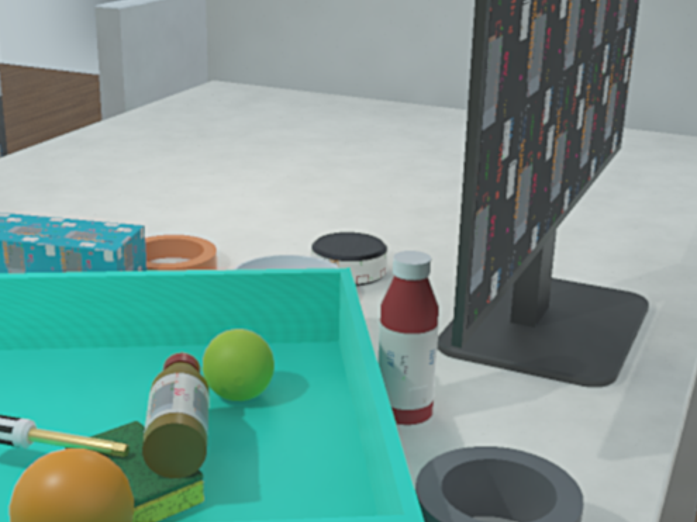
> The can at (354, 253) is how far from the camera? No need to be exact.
About 1.12 m.
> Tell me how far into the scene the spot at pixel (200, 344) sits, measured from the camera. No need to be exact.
0.98 m from the camera.
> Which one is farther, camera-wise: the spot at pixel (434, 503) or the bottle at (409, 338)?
The more distant is the bottle at (409, 338).
